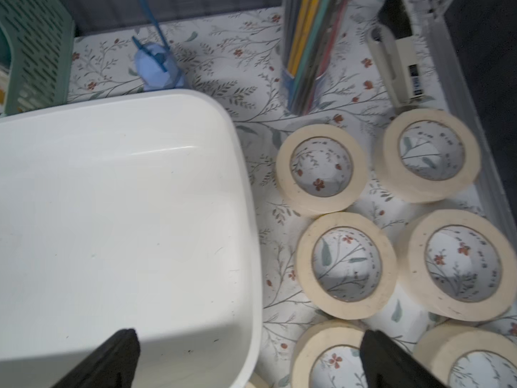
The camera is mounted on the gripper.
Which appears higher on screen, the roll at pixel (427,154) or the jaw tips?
The roll at pixel (427,154)
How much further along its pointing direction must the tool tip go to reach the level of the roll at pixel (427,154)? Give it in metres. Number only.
0.280
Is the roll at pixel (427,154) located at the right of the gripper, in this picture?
Yes
